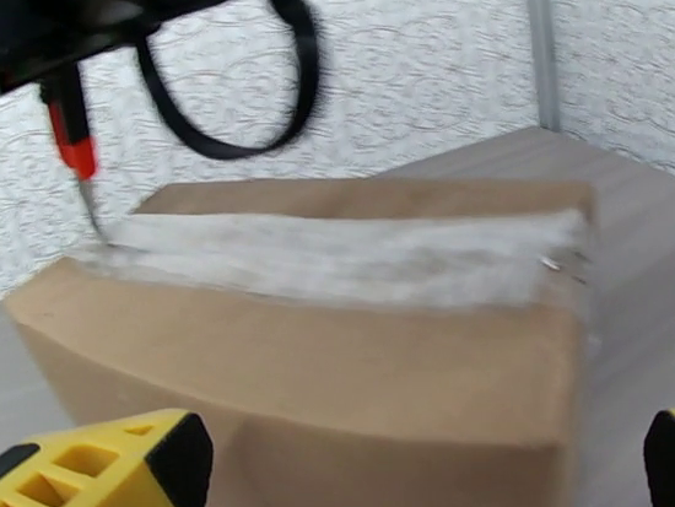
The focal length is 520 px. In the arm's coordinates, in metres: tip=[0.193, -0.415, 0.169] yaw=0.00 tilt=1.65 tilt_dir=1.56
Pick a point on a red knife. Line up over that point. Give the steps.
Red knife: pixel (74, 138)
Spot straight below the gripper: (435, 491)
Error right in the image ≈ -0.139 m
Error up in the image ≈ 0.111 m
Image right, in the arm's axes = (cos(yaw), sin(yaw)) = (cos(0.00), sin(0.00)) = (1.000, 0.000)
Image up, in the arm's axes = (-sin(yaw), cos(yaw)) = (0.000, 1.000)
Move = error right × image right + error up × image up = -0.139 × (1.000, 0.000) + 0.111 × (0.000, 1.000) = (-0.139, 0.111) m
Target = tip + move = (0.193, -0.415) + (-0.139, 0.111) = (0.054, -0.304) m
Distance to move = √((-0.139)² + 0.111²) = 0.178 m
Lined up already (within 0.02 m)? 0.178 ≥ 0.02, so no
